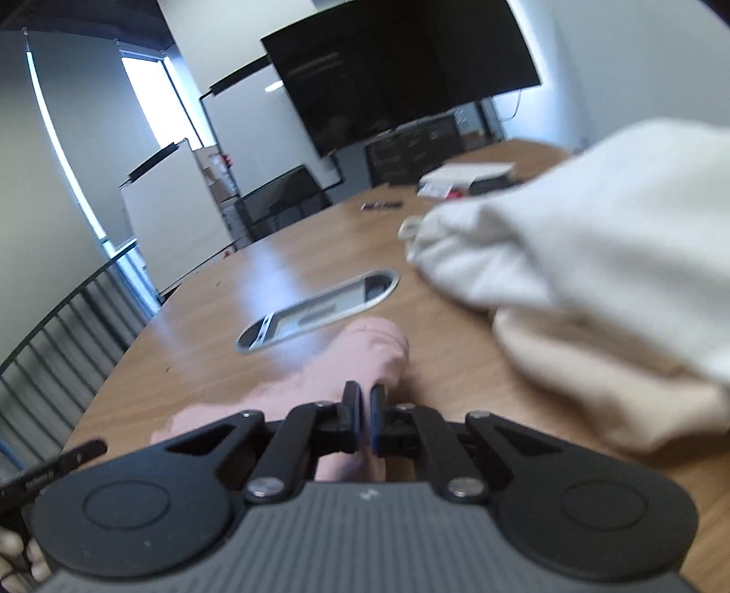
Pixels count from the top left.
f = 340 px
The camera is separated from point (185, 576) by 3 centimeters.
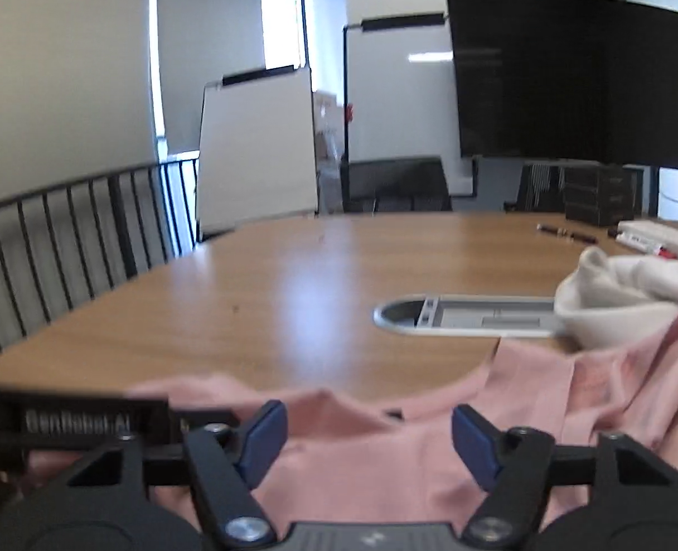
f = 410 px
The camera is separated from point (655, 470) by 6 centimeters.
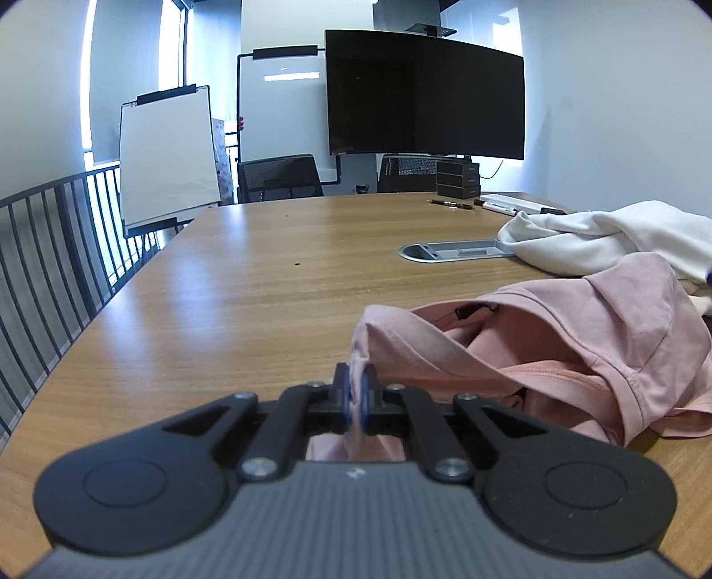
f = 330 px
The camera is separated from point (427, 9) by 255 centimeters.
